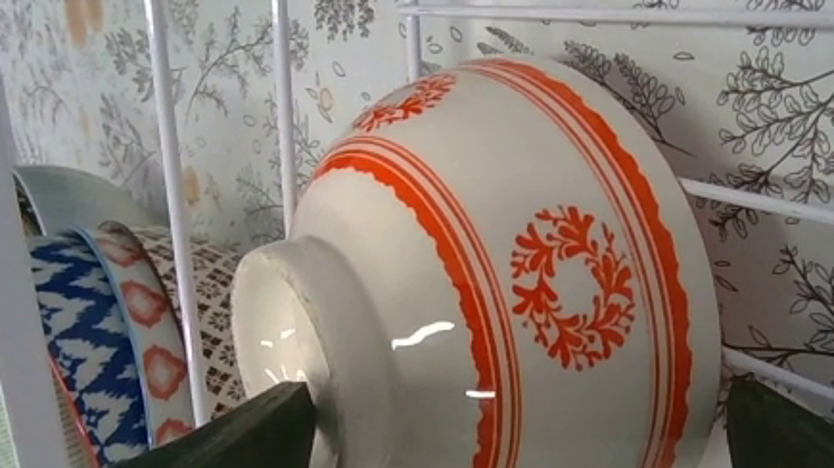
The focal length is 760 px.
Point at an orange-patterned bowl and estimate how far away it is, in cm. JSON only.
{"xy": [486, 292], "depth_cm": 12.7}
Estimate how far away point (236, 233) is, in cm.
34.2
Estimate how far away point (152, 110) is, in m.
0.39
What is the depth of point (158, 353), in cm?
23.7
